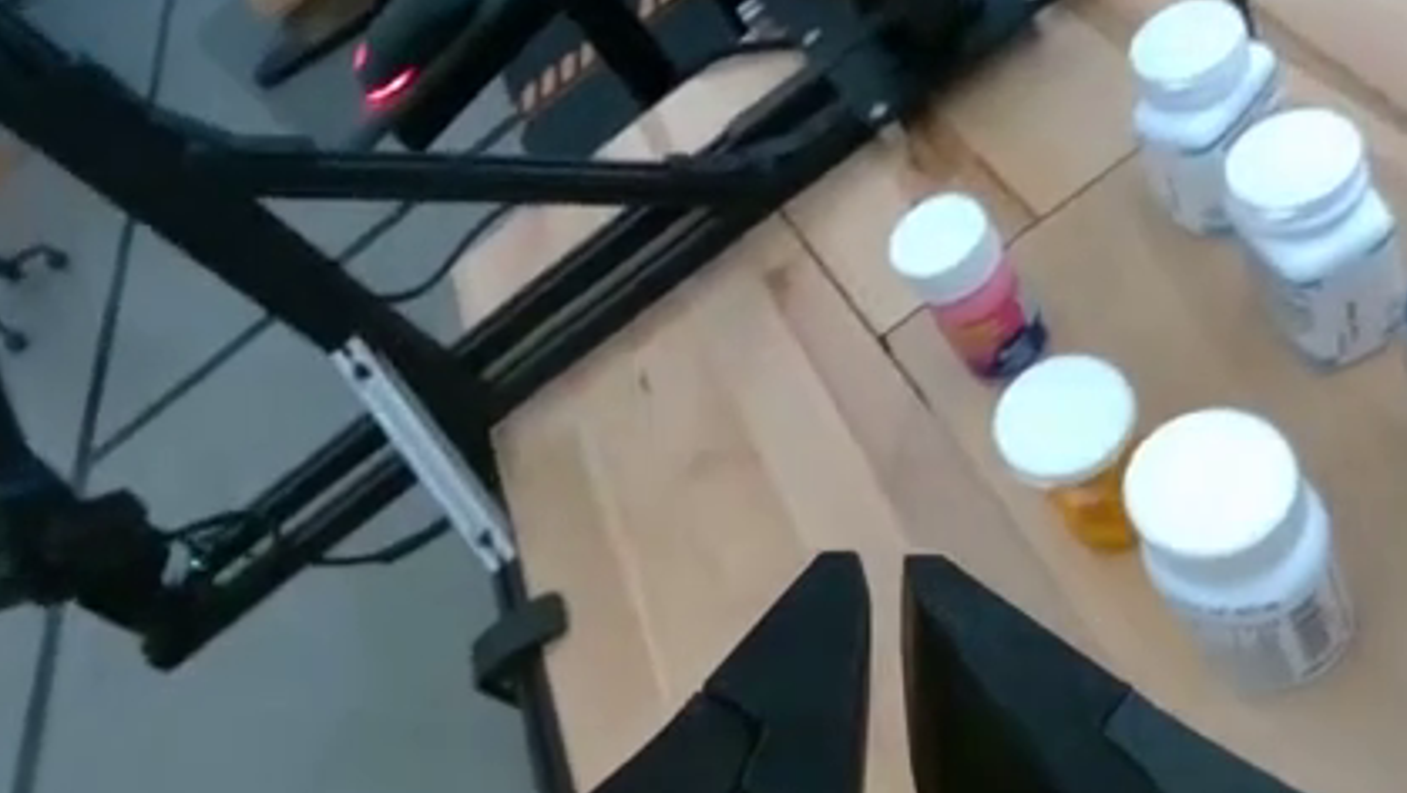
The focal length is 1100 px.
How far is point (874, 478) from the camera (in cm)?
51.5
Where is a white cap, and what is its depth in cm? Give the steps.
Location: (1069, 404)
Endpoints: (995, 421), (1133, 421)
Apparent size = 1133 − 995 = 138 px
Physical size ≈ 4.3 cm
Depth = focal length × physical size / apparent size = 1100 × 4.3 / 138 = 34.3 cm
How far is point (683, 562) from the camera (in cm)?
54.8
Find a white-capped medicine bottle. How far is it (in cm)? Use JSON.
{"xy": [1210, 68], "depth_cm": 36.8}
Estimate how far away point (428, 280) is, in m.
0.697
